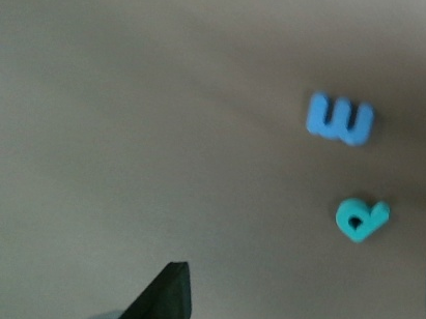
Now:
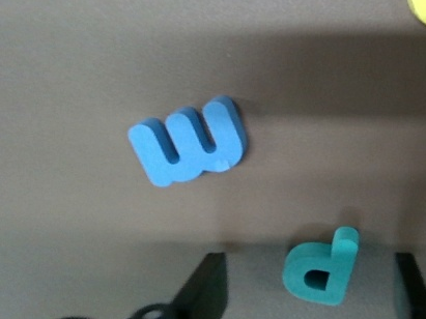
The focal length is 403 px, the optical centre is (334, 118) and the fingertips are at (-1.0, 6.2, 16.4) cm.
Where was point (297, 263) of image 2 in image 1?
[348, 207]
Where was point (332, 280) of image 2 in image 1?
[362, 226]
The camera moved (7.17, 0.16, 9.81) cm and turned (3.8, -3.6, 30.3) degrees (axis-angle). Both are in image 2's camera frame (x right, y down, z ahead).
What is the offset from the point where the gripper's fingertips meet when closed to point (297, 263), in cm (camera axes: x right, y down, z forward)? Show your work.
Match in image 1: (348, 207)
Lens distortion: small
Corrected for the turn = (348, 207) rotated by (-3.8, 3.6, -30.3) degrees = (424, 209)
Shift in x = 424 - 297 = 127 px
Pixels from centre = 424 - 334 = 90 px
Depth = (focal length × move right - pixels from centre × move ahead) / shift = (403 × 7.17 - 90 × 9.81) / 127 = (2889.51 - 882.9) / 127 = 2006.61 / 127 = 15.8 cm
Right of the camera = (x - centre x) × depth / focal length = (297 - 334) × 15.8 / 403 = -1.5 cm
Down from the camera = (y - centre y) × depth / focal length = (263 - 118) × 15.8 / 403 = 5.7 cm
From the fingertips = (right, down, depth) - fingertips = (-1.5, 5.7, 15.8) - (-1.0, 6.2, 16.4) = (-0.5, -0.5, -0.6) cm
Would the fingertips close on that exact spot? yes
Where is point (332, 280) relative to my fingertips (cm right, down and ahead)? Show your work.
Match in image 1: (362, 226)
Lens distortion: small
Corrected for the turn = (362, 226) rotated by (-3.8, 3.6, -30.3) degrees = (447, 219)
Shift in x = 447 - 332 = 115 px
Pixels from centre = 447 - 334 = 113 px
Depth = (focal length × move right - pixels from centre × move ahead) / shift = (403 × 7.17 - 113 × 9.81) / 115 = (2889.51 - 1108.53) / 115 = 1780.98 / 115 = 15.5 cm
Right of the camera = (x - centre x) × depth / focal length = (332 - 334) × 15.5 / 403 = -0.1 cm
Down from the camera = (y - centre y) × depth / focal length = (280 - 118) × 15.5 / 403 = 6.2 cm
From the fingertips = (right, down, depth) - fingertips = (-0.1, 6.2, 15.5) - (-1.0, 6.2, 16.4) = (0.9, 0.0, -0.9) cm
Would the fingertips close on that exact spot? yes
